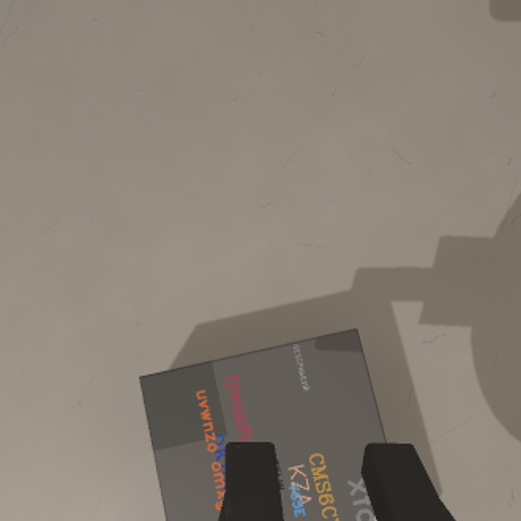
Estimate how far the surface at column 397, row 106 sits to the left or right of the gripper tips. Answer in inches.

Looks like 2.0 inches to the right.

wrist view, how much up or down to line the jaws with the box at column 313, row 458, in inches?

It's 1.3 inches down.

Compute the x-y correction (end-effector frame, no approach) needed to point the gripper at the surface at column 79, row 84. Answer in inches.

Needs 3.3 inches to the left and 2.8 inches up to point at the surface at column 79, row 84.

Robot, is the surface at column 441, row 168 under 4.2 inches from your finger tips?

No.

